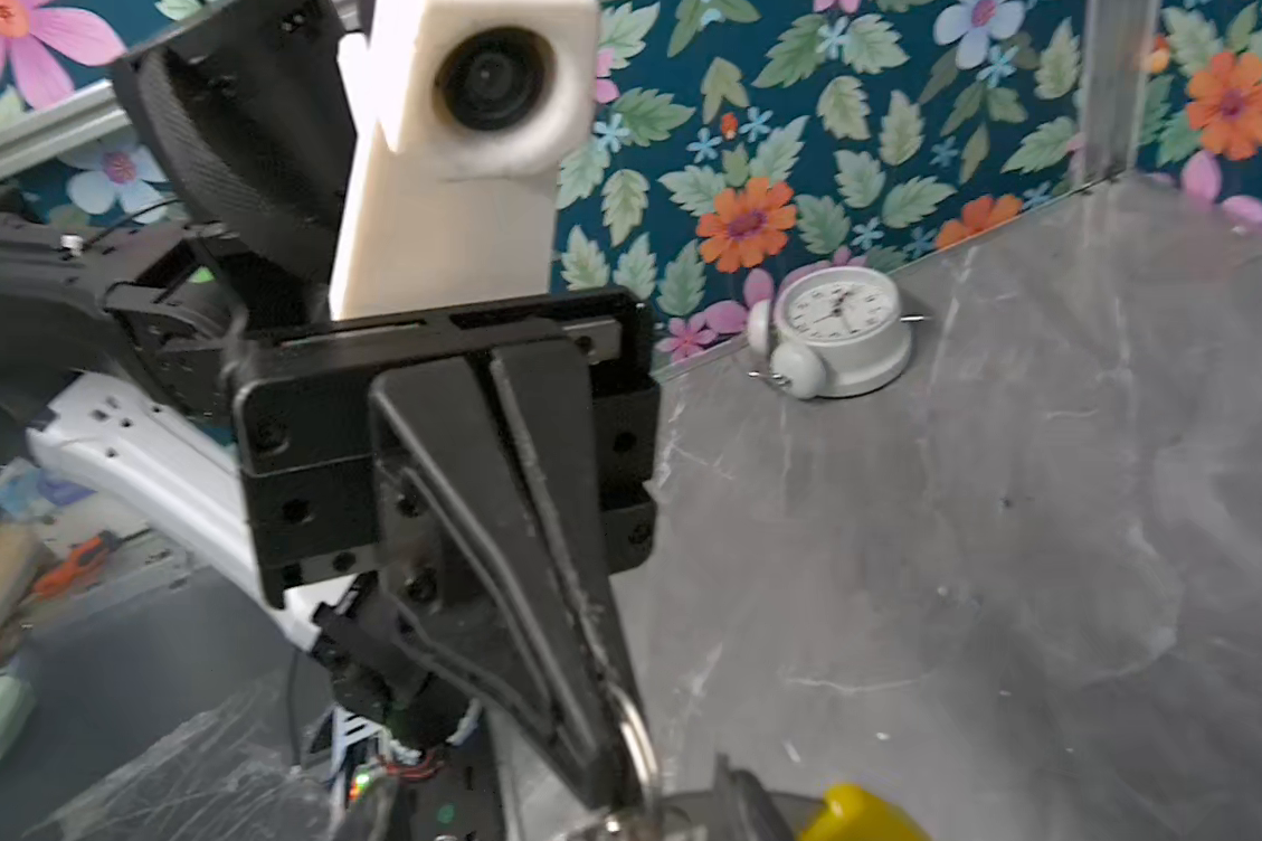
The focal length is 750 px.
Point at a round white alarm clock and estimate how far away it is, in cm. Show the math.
Position in the image: (832, 333)
Edges: (810, 272), (848, 394)
Size in the image = sqrt((848 - 810)^2 + (394 - 272)^2) = 128 px
True size ≈ 11.7 cm
Depth = focal length * true size / size in the image = 750 * 11.7 / 128 = 68.6 cm
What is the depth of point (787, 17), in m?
0.67
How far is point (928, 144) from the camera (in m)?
0.77
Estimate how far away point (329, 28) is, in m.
0.21
